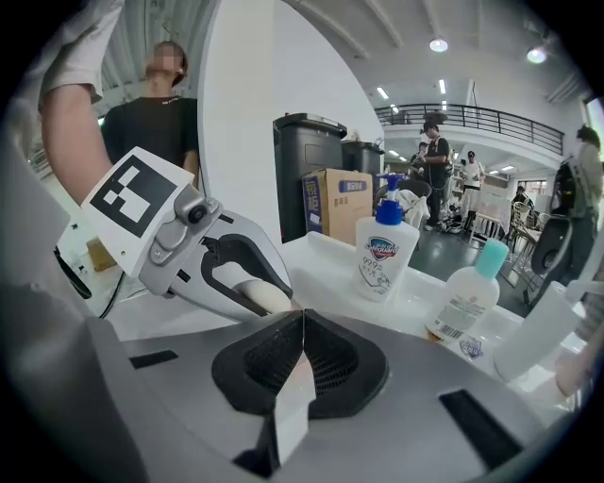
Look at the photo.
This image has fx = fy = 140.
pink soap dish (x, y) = No pink soap dish visible.
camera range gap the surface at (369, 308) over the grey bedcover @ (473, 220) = Not found.
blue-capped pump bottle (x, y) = (385, 249)
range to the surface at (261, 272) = 15.5 centimetres.
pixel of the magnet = Not in view.
